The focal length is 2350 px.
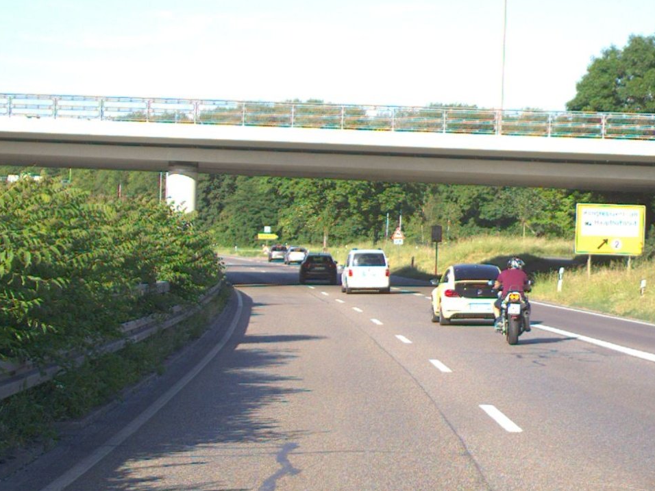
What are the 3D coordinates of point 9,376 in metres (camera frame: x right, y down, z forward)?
(-2.38, 0.97, 17.62)

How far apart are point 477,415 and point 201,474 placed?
6.96 m

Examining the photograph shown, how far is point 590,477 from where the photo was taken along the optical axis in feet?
55.2

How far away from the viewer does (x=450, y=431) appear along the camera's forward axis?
2140cm

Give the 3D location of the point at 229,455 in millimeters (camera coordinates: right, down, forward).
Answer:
(-776, 1644, 18534)

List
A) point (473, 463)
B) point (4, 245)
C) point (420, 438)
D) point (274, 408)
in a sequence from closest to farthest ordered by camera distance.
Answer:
point (4, 245)
point (473, 463)
point (420, 438)
point (274, 408)

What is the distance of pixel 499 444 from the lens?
1957 cm

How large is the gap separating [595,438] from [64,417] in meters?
4.68

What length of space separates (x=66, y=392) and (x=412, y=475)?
355 cm

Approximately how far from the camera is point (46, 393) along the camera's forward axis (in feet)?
61.8

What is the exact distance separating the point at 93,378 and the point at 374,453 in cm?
395

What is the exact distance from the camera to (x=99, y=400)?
21.8 meters

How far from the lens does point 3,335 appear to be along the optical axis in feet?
54.9

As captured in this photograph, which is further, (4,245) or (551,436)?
(551,436)

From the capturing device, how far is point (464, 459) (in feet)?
59.8

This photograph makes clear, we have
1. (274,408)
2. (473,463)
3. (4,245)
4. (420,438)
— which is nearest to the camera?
(4,245)

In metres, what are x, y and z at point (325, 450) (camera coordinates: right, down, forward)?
(-0.02, 1.66, 19.08)

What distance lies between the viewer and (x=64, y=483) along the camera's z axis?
1629 centimetres

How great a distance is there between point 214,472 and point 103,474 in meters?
0.80

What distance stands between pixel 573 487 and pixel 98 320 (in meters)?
6.46

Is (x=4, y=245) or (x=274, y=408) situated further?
(x=274, y=408)

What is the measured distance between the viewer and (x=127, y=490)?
1584 centimetres

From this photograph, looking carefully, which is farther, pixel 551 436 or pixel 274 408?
pixel 274 408
